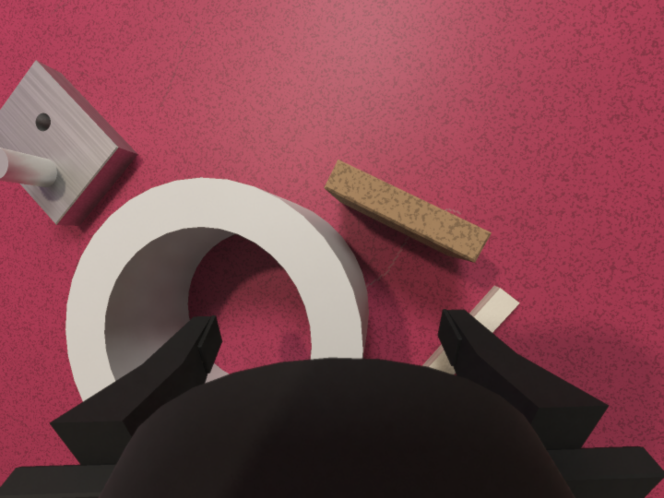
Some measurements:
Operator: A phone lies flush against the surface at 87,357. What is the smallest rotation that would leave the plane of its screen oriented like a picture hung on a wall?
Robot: about 90°
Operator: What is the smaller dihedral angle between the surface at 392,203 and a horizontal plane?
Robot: about 0°
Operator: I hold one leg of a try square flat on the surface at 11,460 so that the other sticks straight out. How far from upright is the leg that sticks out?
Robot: about 0°
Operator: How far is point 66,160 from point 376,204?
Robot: about 16 cm
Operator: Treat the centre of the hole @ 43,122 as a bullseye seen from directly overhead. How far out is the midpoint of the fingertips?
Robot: about 17 cm
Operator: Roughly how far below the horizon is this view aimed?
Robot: about 81°
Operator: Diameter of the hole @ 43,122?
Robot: about 1 cm
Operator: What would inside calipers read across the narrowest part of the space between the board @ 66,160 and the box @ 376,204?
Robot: about 11 cm
